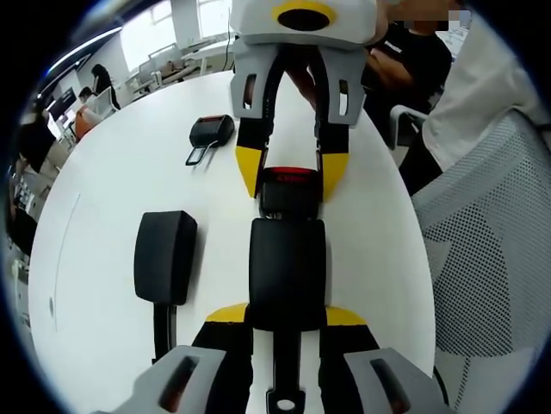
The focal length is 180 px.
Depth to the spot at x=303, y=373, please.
roughly 0.096 meters
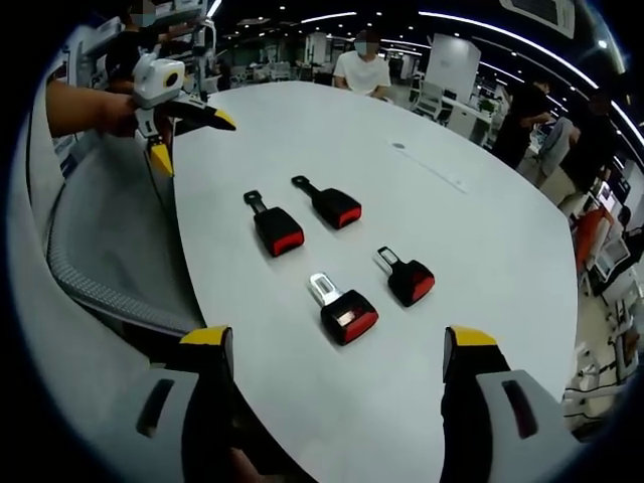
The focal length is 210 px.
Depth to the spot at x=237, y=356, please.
roughly 0.187 meters
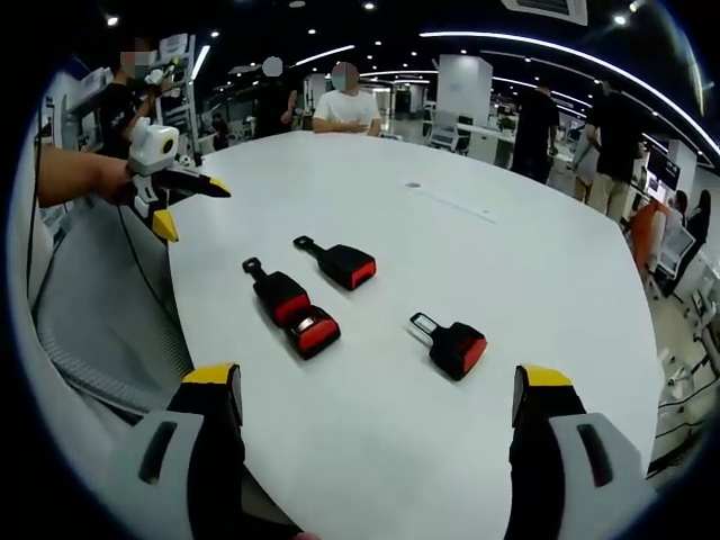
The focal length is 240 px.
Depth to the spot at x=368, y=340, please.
roughly 0.265 meters
